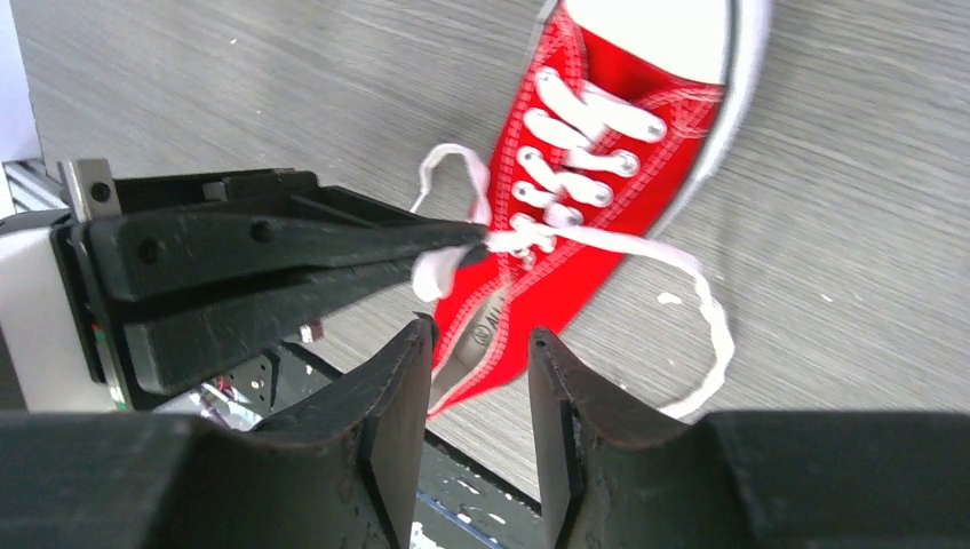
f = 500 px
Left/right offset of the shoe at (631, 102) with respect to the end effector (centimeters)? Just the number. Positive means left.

-5.8

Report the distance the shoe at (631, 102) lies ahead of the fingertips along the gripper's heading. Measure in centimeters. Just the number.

8.9

